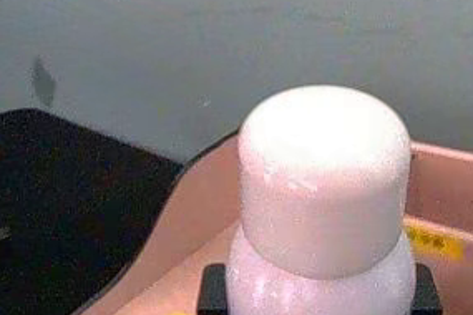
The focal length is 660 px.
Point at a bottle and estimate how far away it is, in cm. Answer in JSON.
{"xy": [321, 271], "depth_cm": 12.1}
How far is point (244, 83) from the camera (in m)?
0.580
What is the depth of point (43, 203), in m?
0.653
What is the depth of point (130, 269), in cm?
35.8
